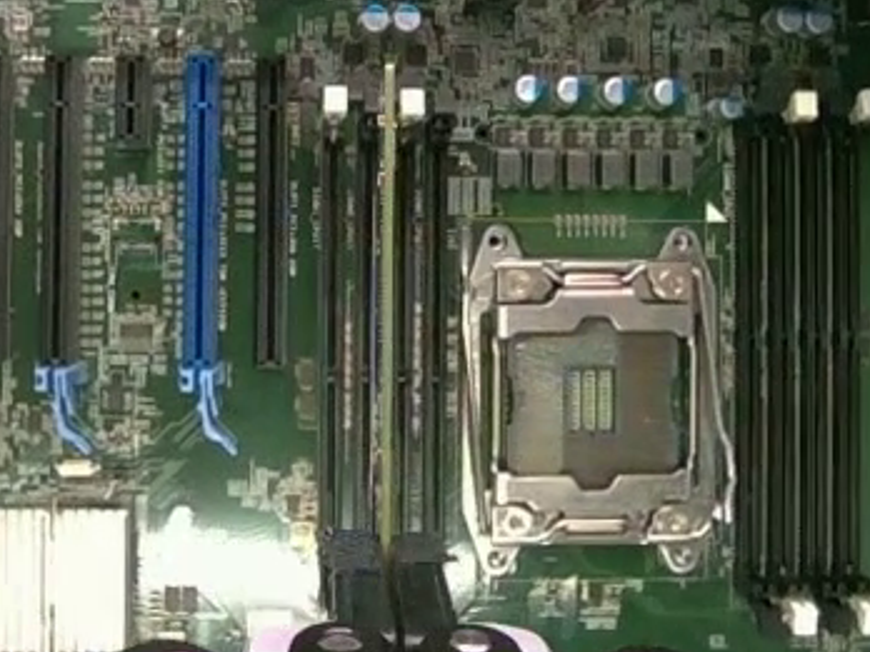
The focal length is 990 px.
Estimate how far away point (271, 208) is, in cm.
29.0
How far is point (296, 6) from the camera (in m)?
0.294
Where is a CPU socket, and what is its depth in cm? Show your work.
Location: (591, 415)
Edge pixels: (593, 262), (597, 544)
Span in the image = sqrt((597 - 593)^2 + (544 - 262)^2) = 282 px
Actual span ≈ 8.3 cm
Depth = focal length * actual span / span in the image = 990 * 8.3 / 282 = 29.1 cm
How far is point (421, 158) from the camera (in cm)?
29.1
